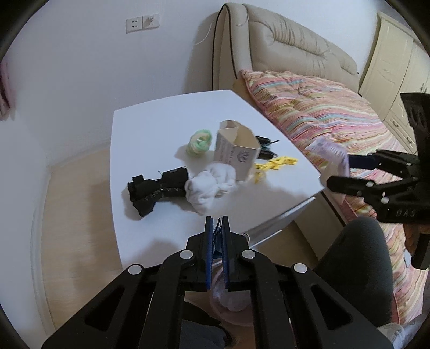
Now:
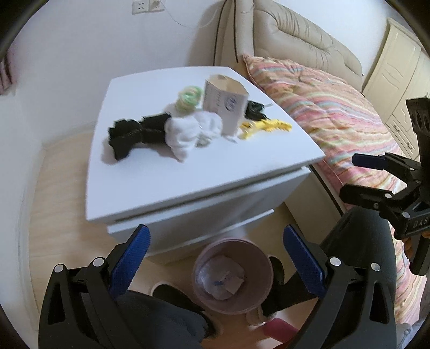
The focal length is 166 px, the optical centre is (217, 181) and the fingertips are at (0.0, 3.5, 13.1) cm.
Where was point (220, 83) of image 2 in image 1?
[231, 133]
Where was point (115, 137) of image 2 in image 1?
[138, 199]
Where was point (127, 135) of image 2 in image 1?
[150, 197]
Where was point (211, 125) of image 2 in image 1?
[226, 178]
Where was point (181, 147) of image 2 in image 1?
[201, 204]
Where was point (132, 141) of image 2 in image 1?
[154, 200]
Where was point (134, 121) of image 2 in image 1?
[153, 180]
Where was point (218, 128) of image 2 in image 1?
[232, 179]
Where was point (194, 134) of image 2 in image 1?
[213, 191]
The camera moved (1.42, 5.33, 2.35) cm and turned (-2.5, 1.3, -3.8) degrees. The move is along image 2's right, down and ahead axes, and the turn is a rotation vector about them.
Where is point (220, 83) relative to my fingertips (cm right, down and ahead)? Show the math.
Match in image 1: (231, 133)
Lens distortion: too large to triangulate
Depth by eye ≈ 17.8 cm
Right of the camera ≈ 0.5 cm
Down from the camera ≈ -12.1 cm
Offset = (right, down, depth) − fingertips = (0.5, -12.1, 17.8) − (0.0, 3.5, 13.1) = (0.5, -15.6, 4.7) cm
Between the fingers? no
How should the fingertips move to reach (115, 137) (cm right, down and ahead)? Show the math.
Match in image 1: (138, 199)
Lens distortion: too large to triangulate
Depth by eye ≈ 14.8 cm
Right of the camera ≈ -10.8 cm
Down from the camera ≈ -4.7 cm
Offset = (right, down, depth) − fingertips = (-10.8, -4.7, 14.8) − (0.0, 3.5, 13.1) = (-10.8, -8.2, 1.7) cm
Between the fingers? no
